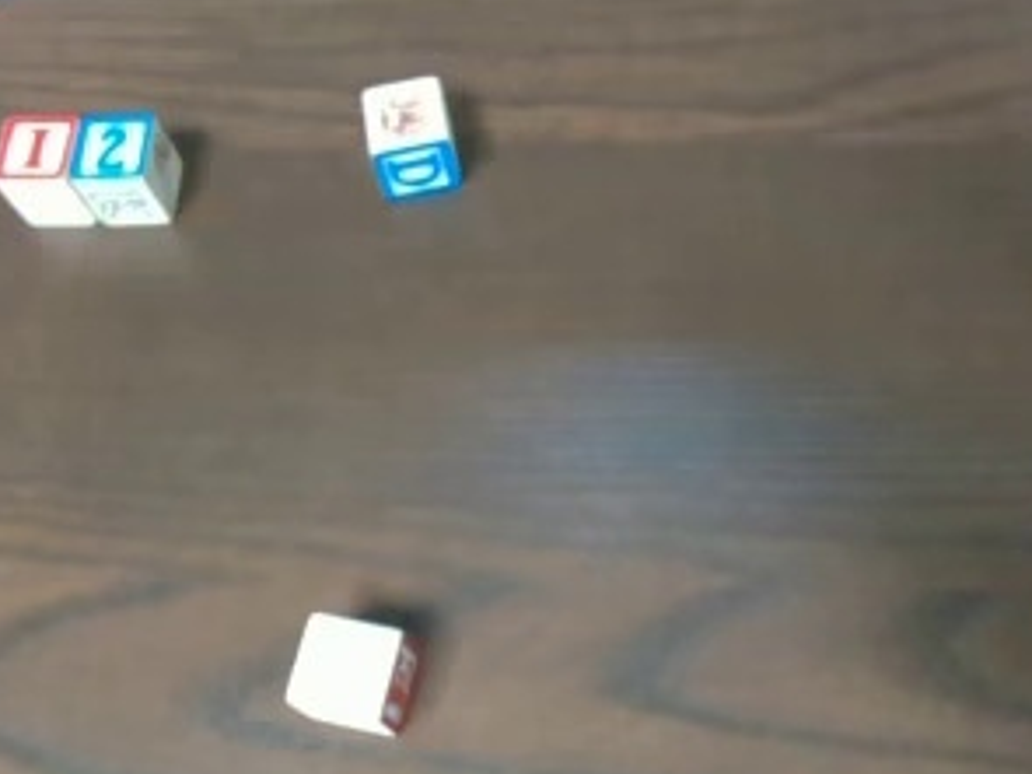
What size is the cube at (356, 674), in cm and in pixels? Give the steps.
Actual size ~ 3.8 cm
Edges: (294, 659), (413, 688)
Apparent size = sqrt((413 - 294)**2 + (688 - 659)**2) = 122 px
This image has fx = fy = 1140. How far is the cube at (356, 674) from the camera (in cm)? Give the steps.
Distance from the camera = focal length * actual size / apparent size = 1140 * 3.8 / 122 = 35.5 cm
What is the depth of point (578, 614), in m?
0.383
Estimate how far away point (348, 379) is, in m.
0.420
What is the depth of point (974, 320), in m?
0.407
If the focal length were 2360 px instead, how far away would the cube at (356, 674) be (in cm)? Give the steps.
Distance from the camera = focal length * actual size / apparent size = 2360 * 3.8 / 122 = 73.5 cm
